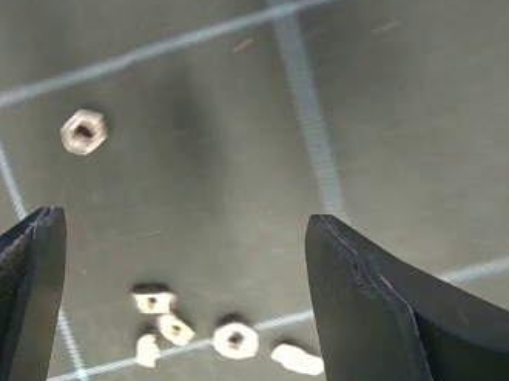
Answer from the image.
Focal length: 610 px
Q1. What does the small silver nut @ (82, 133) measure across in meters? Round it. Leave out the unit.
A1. 0.02

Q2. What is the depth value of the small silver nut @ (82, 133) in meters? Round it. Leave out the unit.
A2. 0.21

